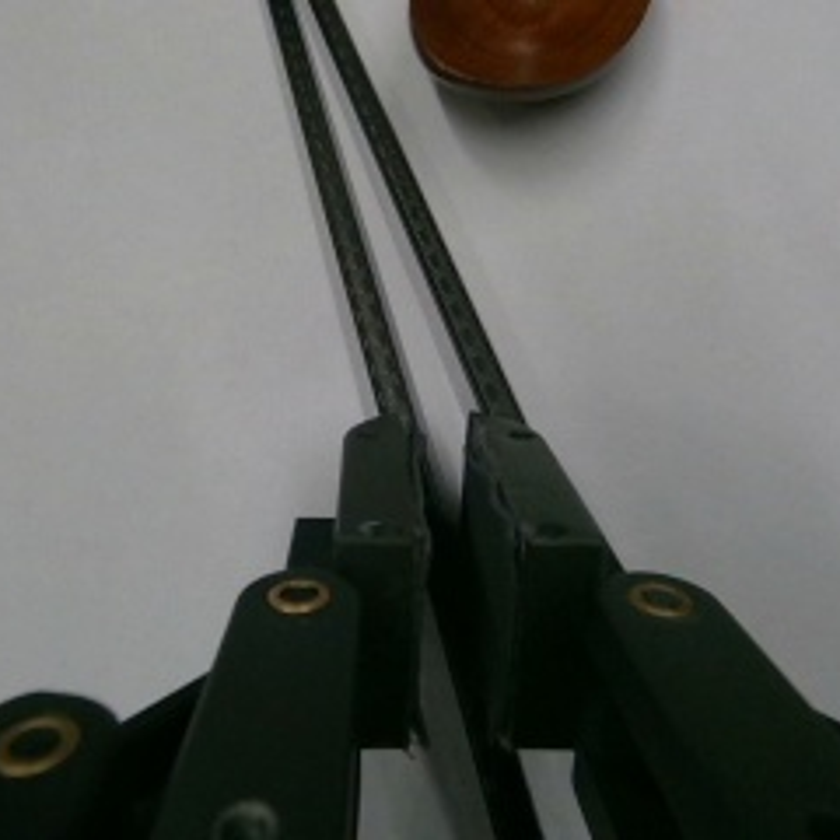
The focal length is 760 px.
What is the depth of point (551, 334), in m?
0.122
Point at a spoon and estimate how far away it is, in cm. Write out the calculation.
Position in the image: (502, 47)
Edge pixels: (418, 50), (617, 50)
Span in the image = 617 - 418 = 199 px
Physical span ≈ 3.4 cm
Distance from the camera = focal length × physical span / span in the image = 760 × 3.4 / 199 = 13.0 cm
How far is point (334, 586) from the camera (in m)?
0.067
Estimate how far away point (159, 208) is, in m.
0.131
